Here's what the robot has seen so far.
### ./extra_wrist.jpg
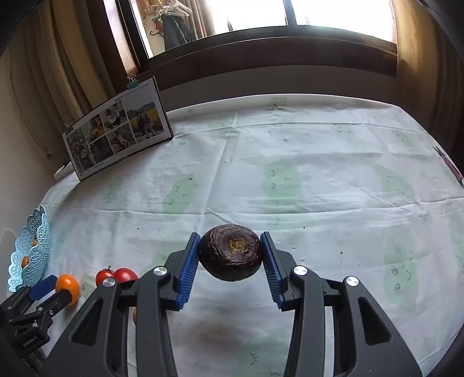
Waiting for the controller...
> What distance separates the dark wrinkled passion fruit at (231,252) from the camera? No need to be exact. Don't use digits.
ten centimetres
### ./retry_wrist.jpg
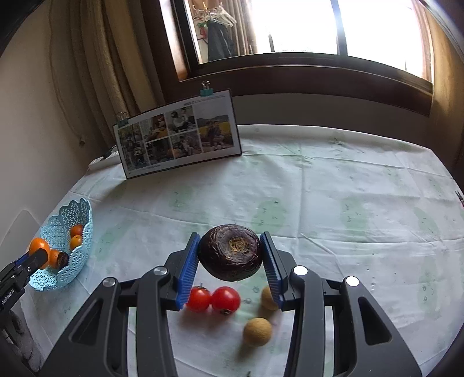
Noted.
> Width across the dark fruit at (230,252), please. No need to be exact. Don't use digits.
four centimetres
